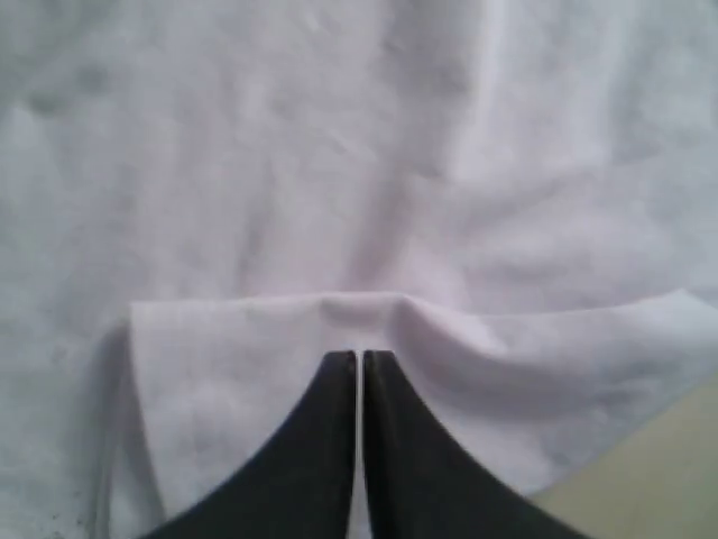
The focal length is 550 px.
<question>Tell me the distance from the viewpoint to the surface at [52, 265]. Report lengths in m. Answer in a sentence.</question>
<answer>The range from the camera to the surface at [52, 265] is 0.158 metres.</answer>
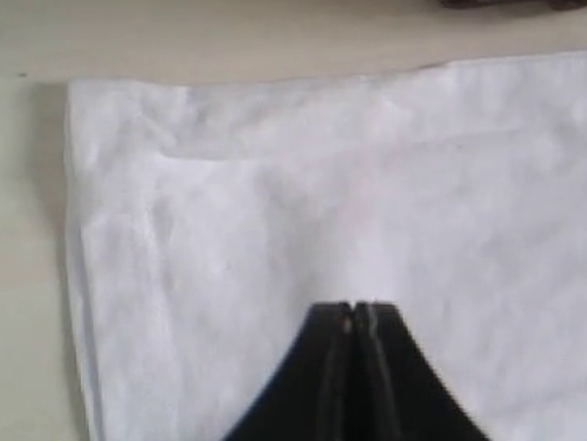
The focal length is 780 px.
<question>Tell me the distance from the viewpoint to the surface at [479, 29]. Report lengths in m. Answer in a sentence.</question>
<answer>The range from the camera to the surface at [479, 29] is 0.271 metres.</answer>
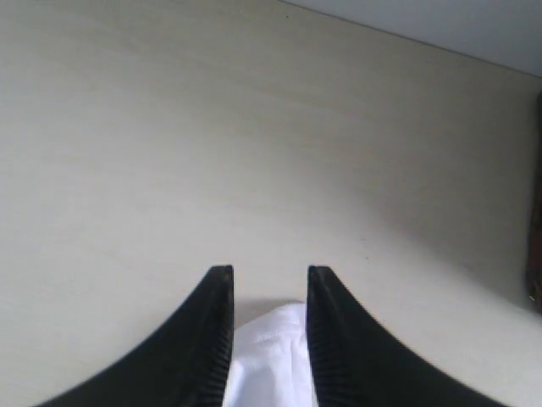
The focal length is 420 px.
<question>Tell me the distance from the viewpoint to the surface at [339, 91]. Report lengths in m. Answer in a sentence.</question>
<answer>The range from the camera to the surface at [339, 91] is 0.381 metres.</answer>
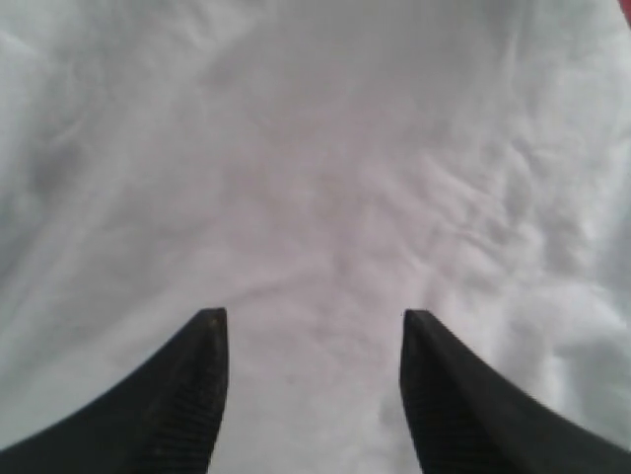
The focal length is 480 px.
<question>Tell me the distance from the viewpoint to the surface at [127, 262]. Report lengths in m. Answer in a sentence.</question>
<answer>The range from the camera to the surface at [127, 262] is 0.174 metres.</answer>
